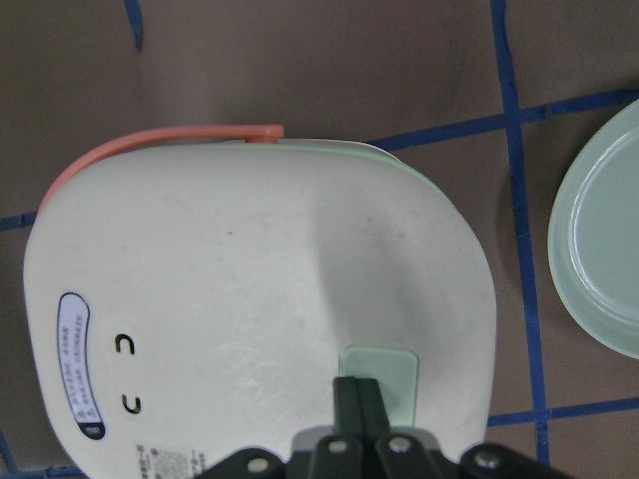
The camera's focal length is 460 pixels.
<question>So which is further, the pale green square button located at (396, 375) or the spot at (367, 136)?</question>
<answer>The spot at (367, 136), by depth.</answer>
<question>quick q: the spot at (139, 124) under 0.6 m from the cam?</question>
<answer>yes</answer>
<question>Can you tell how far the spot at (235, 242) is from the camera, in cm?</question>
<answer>About 16 cm.</answer>
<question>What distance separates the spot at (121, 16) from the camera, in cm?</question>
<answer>32 cm from the camera.</answer>
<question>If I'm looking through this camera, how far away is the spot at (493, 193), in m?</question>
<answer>Estimated at 0.33 m.</answer>
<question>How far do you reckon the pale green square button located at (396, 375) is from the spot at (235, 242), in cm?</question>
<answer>It comes to 7 cm.</answer>
